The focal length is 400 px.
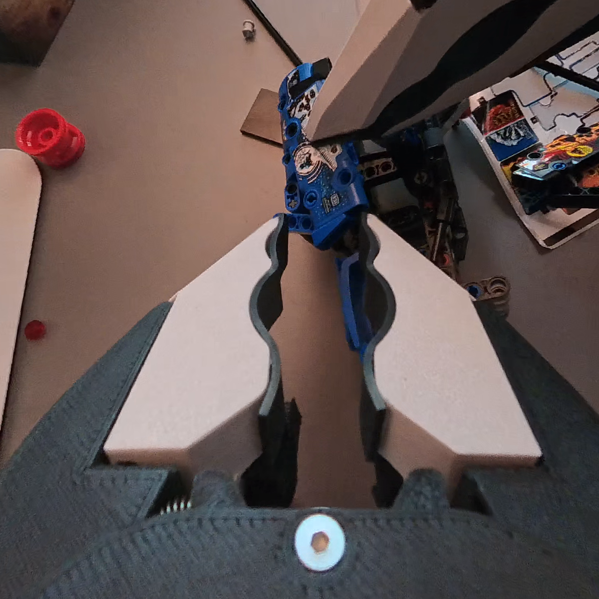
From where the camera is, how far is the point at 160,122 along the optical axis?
0.255 meters

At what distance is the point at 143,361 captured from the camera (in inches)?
3.24

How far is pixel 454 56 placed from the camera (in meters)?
0.119

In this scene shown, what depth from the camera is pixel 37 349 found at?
244mm

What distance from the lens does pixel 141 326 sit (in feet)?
0.295

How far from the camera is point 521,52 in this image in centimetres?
11.5

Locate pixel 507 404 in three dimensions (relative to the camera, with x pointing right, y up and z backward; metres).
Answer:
(0.037, -0.018, -0.070)

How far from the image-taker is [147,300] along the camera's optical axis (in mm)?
237

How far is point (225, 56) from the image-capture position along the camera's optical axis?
0.255 m

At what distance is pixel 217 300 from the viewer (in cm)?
9.6

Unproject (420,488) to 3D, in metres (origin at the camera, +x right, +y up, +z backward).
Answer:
(0.018, -0.026, -0.060)
